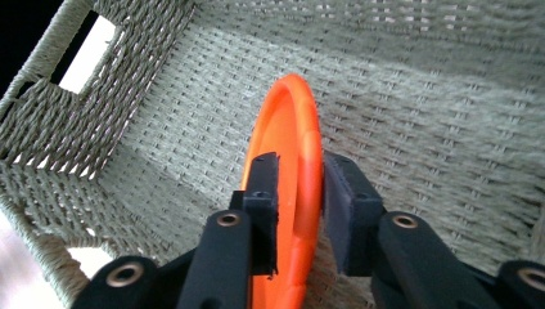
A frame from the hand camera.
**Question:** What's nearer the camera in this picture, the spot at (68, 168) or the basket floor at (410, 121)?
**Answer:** The basket floor at (410, 121) is closest.

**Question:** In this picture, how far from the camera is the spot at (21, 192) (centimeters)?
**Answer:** About 21.4 centimeters.

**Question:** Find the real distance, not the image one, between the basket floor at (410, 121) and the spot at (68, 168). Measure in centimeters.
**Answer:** ~33.3 centimeters

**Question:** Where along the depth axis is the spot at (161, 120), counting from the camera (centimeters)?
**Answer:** Maybe 31.2 centimeters.

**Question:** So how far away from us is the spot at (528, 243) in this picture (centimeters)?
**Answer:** The depth is 15.6 centimeters.

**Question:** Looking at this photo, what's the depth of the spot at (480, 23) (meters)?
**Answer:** It's 0.182 meters away.

